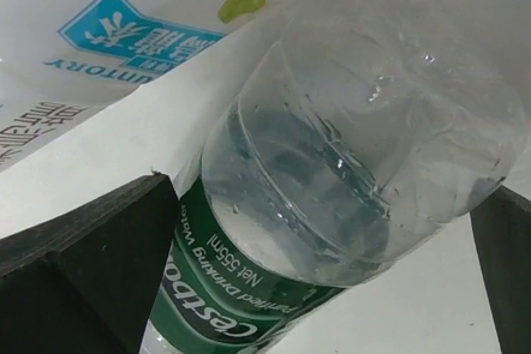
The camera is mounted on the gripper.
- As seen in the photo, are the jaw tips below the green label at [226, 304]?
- No.
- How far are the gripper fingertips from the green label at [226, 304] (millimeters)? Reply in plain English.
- The distance from the fingertips to the green label at [226, 304] is 41 mm.
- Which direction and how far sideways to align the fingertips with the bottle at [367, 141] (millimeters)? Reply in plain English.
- Laterally, the bottle at [367, 141] lies away from the gripper tips by 12 mm to the right.
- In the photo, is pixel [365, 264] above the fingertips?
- No.
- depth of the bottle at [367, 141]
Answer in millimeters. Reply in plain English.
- Measured from the camera, the bottle at [367, 141] is 121 mm away.
